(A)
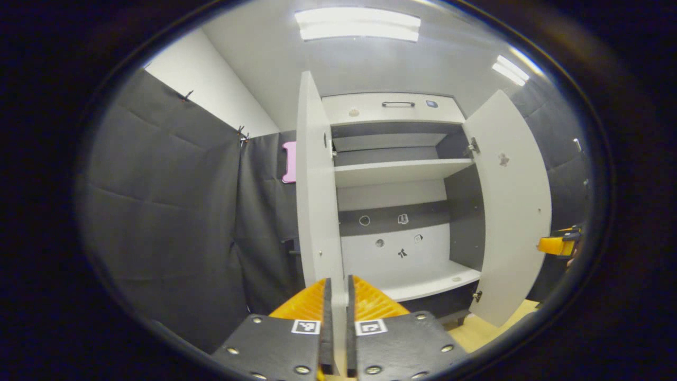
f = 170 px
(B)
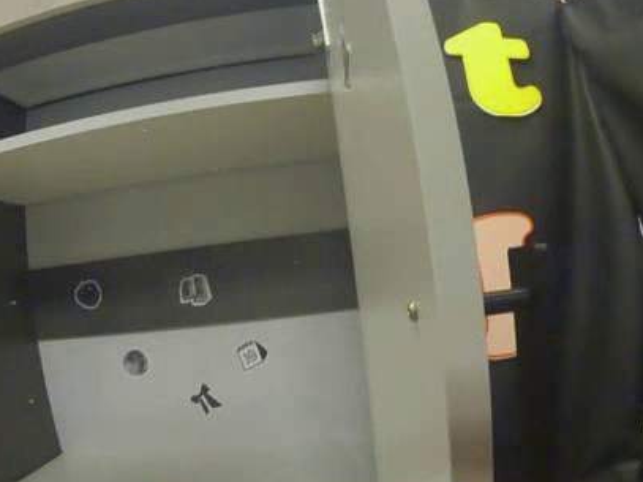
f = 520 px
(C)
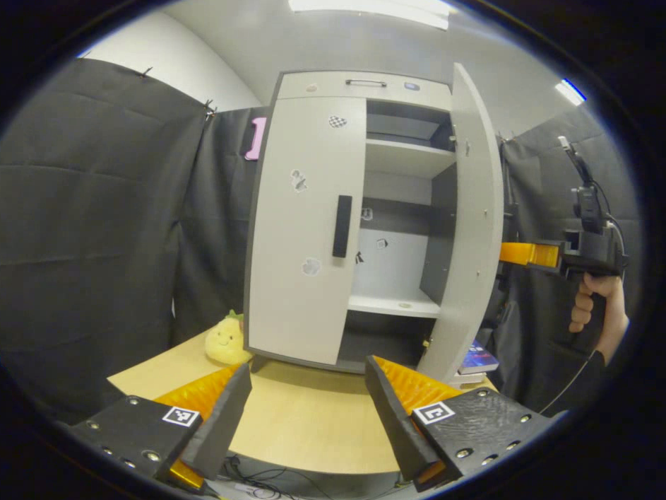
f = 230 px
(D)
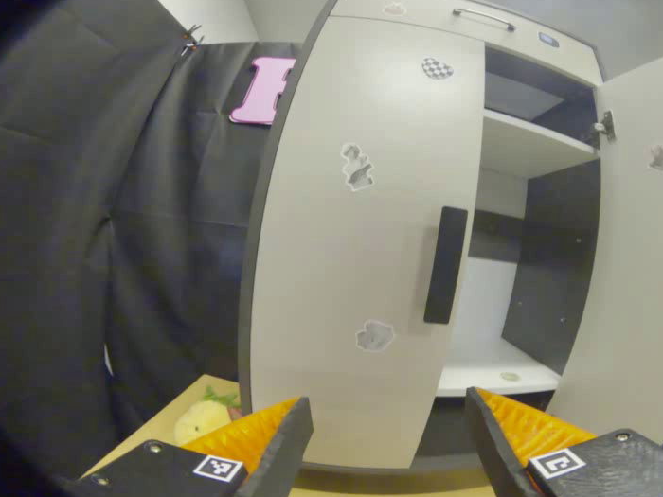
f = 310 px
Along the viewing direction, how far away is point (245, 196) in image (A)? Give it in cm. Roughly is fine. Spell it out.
Ninety centimetres.
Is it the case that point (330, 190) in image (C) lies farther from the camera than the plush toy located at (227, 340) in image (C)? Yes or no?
No.
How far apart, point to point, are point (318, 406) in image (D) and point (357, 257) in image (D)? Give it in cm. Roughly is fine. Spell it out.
Twenty-five centimetres.
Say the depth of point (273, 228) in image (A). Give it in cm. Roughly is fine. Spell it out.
Eighty-four centimetres.
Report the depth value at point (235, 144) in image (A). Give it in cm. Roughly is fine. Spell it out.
One hundred seven centimetres.
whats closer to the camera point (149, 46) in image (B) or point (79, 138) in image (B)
Point (79, 138) in image (B).
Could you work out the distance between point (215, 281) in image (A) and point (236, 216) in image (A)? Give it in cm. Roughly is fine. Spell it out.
Fifty-one centimetres.
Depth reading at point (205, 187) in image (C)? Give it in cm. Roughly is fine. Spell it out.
One hundred seven centimetres.
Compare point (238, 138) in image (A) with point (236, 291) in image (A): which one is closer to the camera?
Point (236, 291) in image (A).
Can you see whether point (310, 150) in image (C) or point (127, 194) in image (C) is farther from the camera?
Point (127, 194) in image (C).
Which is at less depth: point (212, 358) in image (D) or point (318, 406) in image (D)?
Point (318, 406) in image (D).
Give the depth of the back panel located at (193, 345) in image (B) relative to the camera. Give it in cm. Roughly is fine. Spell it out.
Sixty-three centimetres.
